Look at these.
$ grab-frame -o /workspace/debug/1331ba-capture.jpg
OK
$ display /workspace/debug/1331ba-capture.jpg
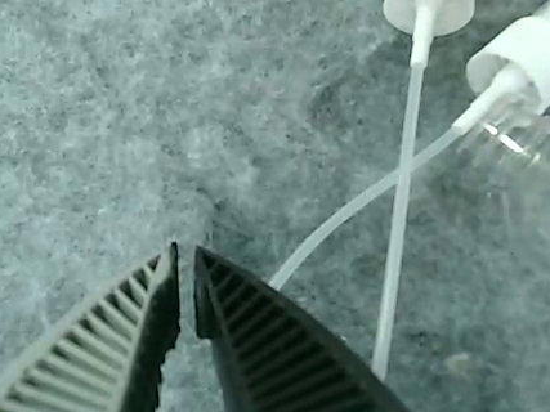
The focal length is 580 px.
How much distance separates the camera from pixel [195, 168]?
5.8 inches

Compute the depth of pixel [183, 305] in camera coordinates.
5.5 inches

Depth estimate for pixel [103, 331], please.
4.0 inches

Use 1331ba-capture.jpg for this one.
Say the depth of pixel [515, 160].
5.9 inches

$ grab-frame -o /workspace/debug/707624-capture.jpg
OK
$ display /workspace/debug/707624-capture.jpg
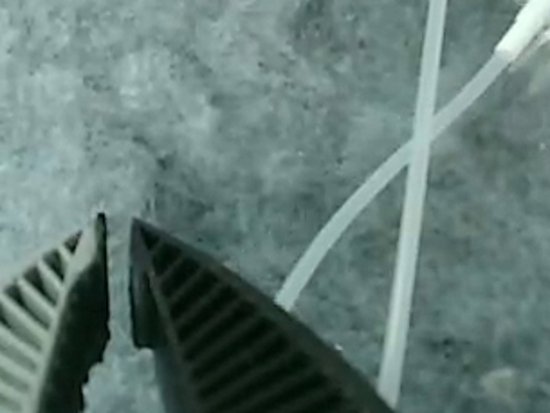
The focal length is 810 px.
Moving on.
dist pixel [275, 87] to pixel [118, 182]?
1.3 inches

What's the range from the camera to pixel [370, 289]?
5.7 inches

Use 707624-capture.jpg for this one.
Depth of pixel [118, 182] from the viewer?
5.7 inches

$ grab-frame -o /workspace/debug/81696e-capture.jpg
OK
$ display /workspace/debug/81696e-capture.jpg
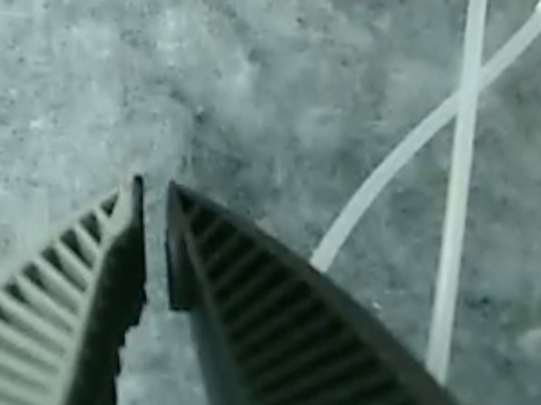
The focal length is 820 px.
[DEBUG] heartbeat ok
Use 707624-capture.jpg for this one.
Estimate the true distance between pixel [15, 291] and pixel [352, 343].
2.3 inches

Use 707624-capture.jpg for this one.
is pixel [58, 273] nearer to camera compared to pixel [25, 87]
yes

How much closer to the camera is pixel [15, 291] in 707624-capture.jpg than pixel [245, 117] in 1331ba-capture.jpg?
1.5 inches

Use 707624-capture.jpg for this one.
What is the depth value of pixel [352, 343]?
5.7 inches

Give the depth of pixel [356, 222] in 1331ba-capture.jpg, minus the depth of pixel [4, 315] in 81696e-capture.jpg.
1.7 inches

